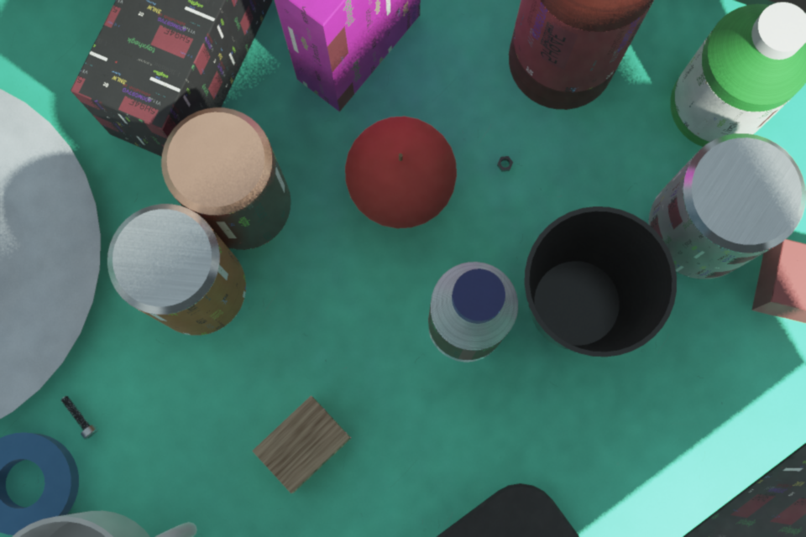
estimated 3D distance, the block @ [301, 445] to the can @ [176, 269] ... 0.156 metres
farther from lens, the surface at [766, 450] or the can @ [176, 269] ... the surface at [766, 450]
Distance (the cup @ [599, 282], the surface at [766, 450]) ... 0.158 metres
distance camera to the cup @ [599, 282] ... 0.791 metres
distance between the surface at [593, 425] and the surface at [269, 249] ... 0.252 metres
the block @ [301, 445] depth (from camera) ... 0.756 metres
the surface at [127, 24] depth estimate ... 0.722 metres
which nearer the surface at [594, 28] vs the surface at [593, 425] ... the surface at [594, 28]
